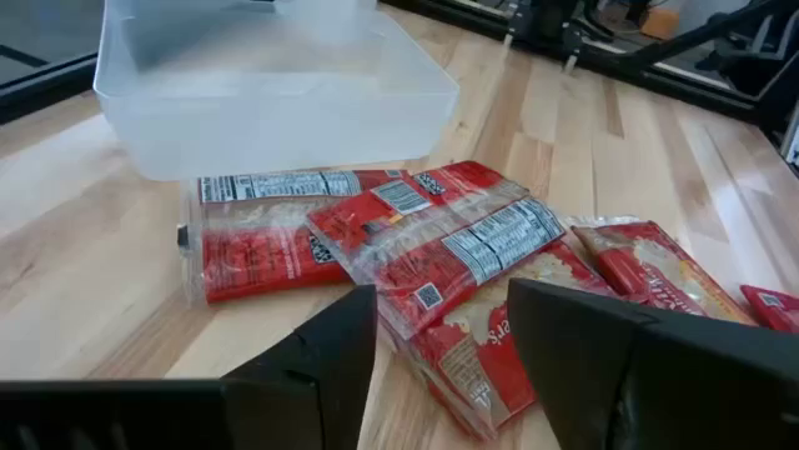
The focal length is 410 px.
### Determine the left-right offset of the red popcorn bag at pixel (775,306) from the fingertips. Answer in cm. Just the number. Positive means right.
+29.5

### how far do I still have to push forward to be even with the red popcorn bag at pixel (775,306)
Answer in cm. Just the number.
19.1

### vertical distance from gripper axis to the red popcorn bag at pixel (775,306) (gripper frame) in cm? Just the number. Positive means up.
-11.7

